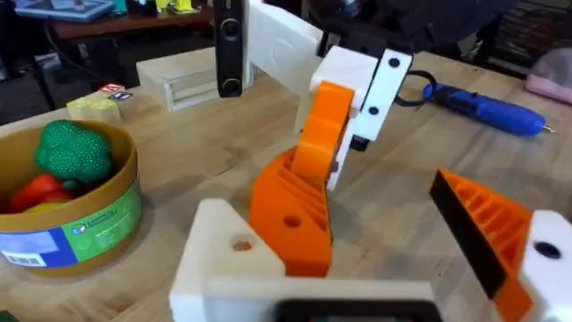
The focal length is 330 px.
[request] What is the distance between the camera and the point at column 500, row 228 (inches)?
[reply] About 5.1 in.
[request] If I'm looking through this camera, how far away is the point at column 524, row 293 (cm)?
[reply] About 10.3 cm.
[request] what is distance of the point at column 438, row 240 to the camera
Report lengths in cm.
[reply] About 38.0 cm.
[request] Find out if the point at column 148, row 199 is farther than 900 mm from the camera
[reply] No.
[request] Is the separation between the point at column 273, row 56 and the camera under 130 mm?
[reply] No.
